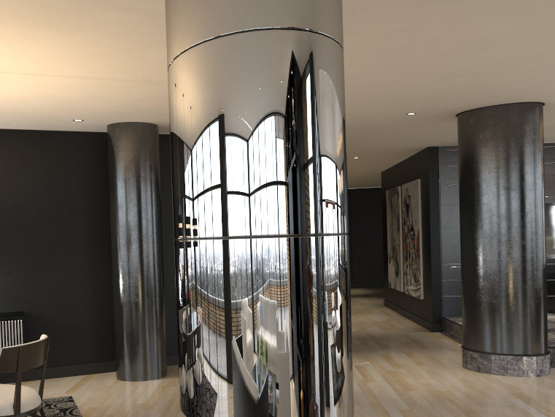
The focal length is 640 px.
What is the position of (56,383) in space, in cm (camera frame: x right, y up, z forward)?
(-235, -186, 669)

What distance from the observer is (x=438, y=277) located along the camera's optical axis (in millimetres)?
9499

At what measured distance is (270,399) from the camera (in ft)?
6.02

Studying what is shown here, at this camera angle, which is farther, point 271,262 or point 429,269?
point 429,269

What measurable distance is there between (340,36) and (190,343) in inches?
42.6

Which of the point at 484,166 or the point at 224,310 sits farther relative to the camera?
the point at 484,166

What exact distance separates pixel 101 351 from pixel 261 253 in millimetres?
5883

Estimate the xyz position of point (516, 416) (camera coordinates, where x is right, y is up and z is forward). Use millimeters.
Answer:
(1897, -1648, 5037)

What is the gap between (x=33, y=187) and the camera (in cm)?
702

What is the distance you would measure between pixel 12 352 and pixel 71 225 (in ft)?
9.98

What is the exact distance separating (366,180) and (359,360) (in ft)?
26.5

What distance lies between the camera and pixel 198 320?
200cm

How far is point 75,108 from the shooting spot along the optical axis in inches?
238

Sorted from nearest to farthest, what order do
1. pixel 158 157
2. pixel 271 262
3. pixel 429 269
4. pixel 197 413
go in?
pixel 271 262
pixel 197 413
pixel 158 157
pixel 429 269

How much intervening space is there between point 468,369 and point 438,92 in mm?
2954

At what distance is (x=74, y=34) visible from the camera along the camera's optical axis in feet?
12.9

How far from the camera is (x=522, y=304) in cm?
645

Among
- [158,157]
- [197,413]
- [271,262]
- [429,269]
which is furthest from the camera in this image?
[429,269]

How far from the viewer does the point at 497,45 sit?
4509mm

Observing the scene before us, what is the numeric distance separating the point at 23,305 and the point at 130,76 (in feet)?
10.7

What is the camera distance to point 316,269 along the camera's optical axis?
188 centimetres

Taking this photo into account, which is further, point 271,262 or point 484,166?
point 484,166

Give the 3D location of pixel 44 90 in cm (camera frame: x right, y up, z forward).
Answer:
(-190, 96, 529)
